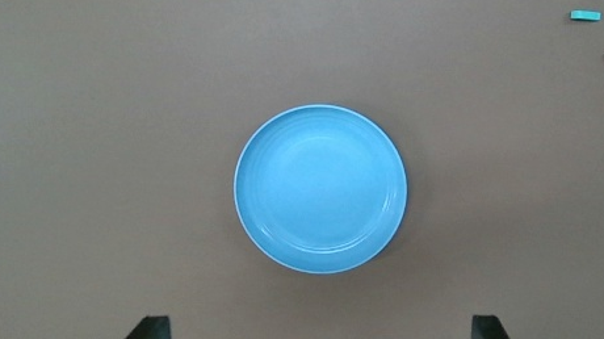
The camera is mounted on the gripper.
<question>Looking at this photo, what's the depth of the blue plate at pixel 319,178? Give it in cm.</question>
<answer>59.7 cm</answer>
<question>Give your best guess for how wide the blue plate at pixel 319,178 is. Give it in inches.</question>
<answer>7.8 in</answer>
